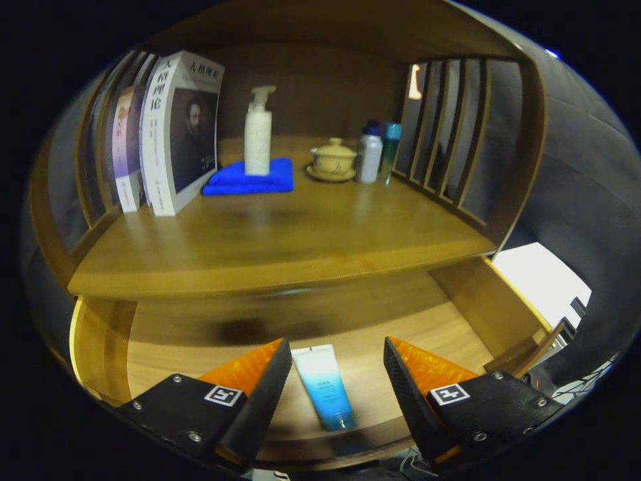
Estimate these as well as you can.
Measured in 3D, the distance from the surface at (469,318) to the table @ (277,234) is 0.298 metres.
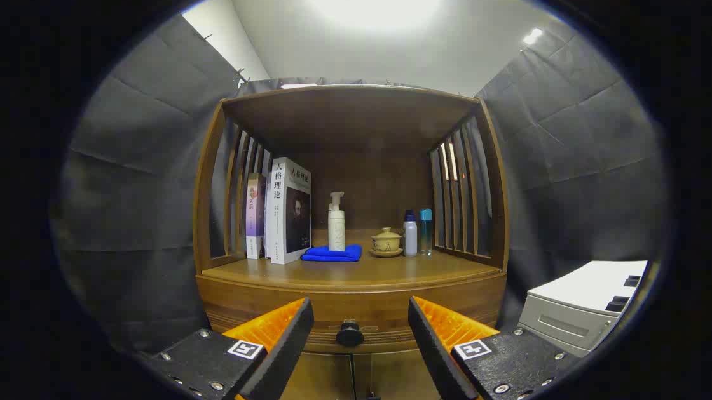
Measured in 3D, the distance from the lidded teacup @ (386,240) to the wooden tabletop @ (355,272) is 0.181 metres.
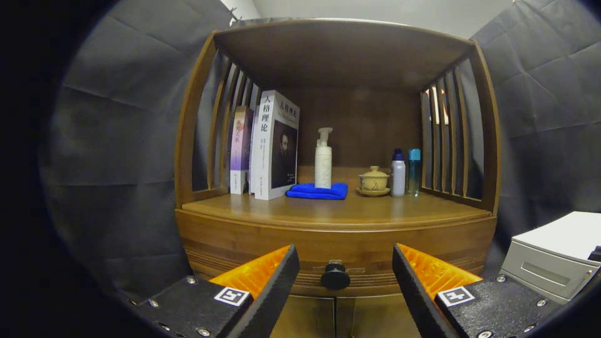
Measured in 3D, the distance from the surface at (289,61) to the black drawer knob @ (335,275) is 0.522 metres.
